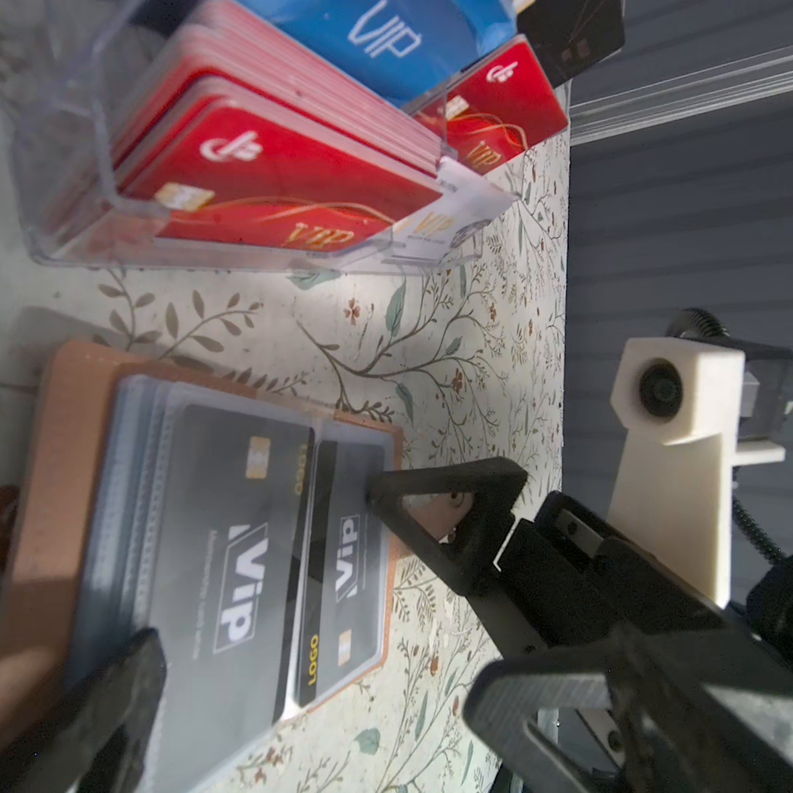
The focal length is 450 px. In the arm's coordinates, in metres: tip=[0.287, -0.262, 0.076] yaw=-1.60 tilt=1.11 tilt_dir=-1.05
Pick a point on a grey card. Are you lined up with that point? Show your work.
Grey card: pixel (230, 543)
Going straight down, the gripper lands at: (217, 604)
Error right in the image ~ 0.004 m
Error up in the image ~ 0.014 m
Image right, in the arm's axes = (cos(yaw), sin(yaw)) = (cos(-1.60), sin(-1.60)) = (-0.029, -1.000)
Image up, in the arm's axes = (-sin(yaw), cos(yaw)) = (1.000, -0.029)
Move = error right * image right + error up * image up = 0.004 * (-0.029, -1.000) + 0.014 * (1.000, -0.029) = (0.014, -0.004) m
Goal = tip + move = (0.287, -0.262) + (0.014, -0.004) = (0.301, -0.266) m
Distance to move = sqrt(0.014**2 + (-0.004)**2) = 0.015 m
Lined up (within 0.02 m)? 0.015 < 0.02, so yes
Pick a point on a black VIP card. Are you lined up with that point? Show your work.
Black VIP card: pixel (344, 599)
Going straight down, the gripper lands at: (217, 604)
Error right in the image ~ 0.062 m
Error up in the image ~ -0.020 m
Image right, in the arm's axes = (cos(yaw), sin(yaw)) = (cos(-1.60), sin(-1.60)) = (-0.029, -1.000)
Image up, in the arm's axes = (-sin(yaw), cos(yaw)) = (1.000, -0.029)
Move = error right * image right + error up * image up = 0.062 * (-0.029, -1.000) + (-0.020) * (1.000, -0.029) = (-0.022, -0.061) m
Goal = tip + move = (0.287, -0.262) + (-0.022, -0.061) = (0.265, -0.323) m
Distance to move = sqrt((-0.022)**2 + (-0.061)**2) = 0.065 m
Lined up (within 0.02 m)? 0.065 >= 0.02, so no
